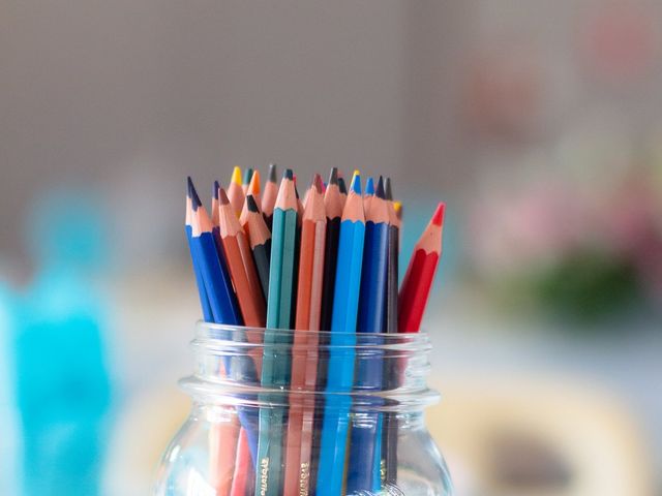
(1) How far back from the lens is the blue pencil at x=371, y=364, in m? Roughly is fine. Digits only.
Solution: 0.36
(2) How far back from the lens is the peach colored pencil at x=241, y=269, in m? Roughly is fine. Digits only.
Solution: 0.36
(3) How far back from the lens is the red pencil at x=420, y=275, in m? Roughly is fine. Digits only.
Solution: 0.37
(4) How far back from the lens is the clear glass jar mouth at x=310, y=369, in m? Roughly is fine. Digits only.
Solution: 0.36
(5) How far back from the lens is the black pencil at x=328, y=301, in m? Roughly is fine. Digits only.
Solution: 0.36
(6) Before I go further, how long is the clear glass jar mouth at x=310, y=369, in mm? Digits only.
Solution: 68
